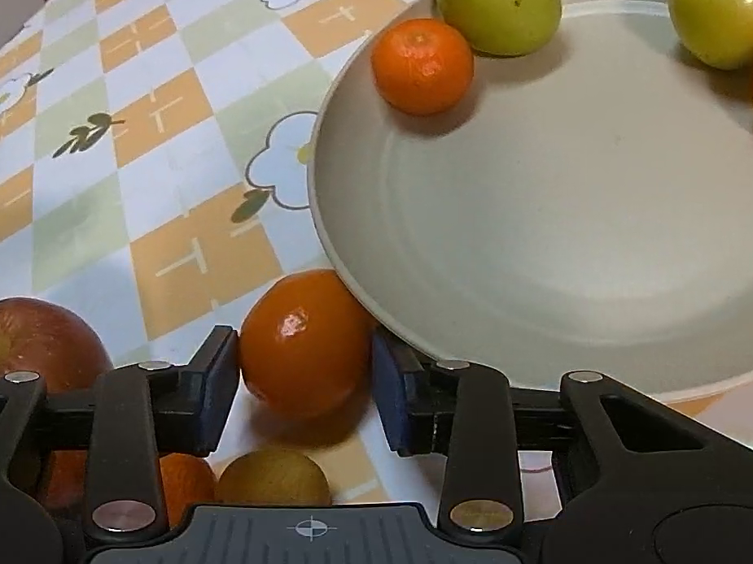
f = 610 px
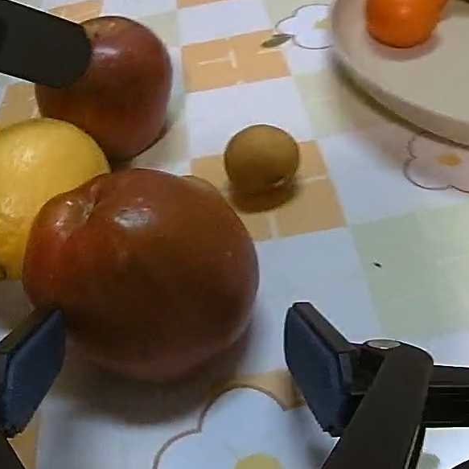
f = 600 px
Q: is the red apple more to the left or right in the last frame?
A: Left.
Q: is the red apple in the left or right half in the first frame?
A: Left.
